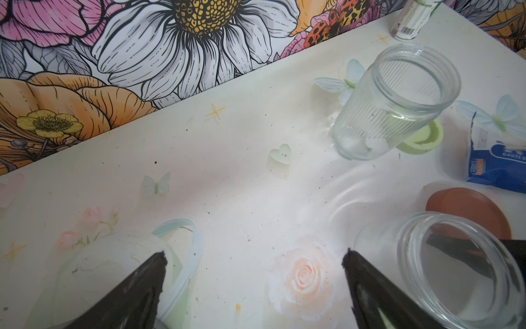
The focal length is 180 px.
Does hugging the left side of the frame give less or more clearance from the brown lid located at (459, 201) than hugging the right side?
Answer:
more
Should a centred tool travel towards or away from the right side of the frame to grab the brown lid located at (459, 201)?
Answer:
towards
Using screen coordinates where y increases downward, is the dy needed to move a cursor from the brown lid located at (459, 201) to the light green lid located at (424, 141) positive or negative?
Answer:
negative
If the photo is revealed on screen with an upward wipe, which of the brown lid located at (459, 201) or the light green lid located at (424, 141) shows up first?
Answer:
the brown lid
